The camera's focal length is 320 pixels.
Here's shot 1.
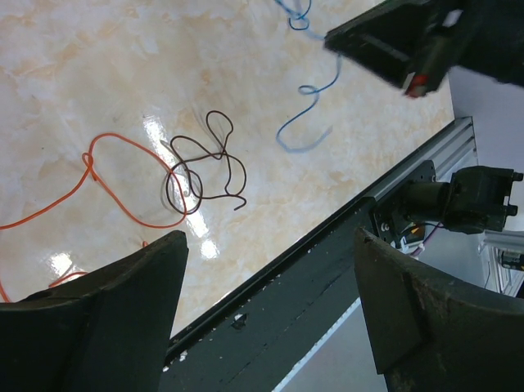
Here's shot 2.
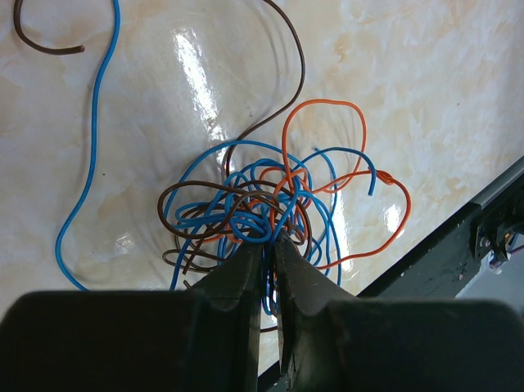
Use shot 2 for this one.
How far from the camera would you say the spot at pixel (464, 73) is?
About 27.7 cm from the camera.
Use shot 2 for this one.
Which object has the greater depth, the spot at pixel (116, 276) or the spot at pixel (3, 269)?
I think the spot at pixel (116, 276).
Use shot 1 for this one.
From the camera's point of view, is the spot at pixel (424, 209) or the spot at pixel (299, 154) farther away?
The spot at pixel (424, 209).
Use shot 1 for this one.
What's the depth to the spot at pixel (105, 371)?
Maybe 7.8 cm.
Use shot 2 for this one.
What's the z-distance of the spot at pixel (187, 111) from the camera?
I'd say 15.2 cm.
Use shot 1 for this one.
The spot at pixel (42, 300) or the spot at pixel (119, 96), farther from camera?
It would be the spot at pixel (119, 96).
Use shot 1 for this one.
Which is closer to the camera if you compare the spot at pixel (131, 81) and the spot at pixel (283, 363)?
The spot at pixel (131, 81) is closest.
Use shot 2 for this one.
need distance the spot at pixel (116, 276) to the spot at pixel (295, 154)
Roughly 12.0 cm.
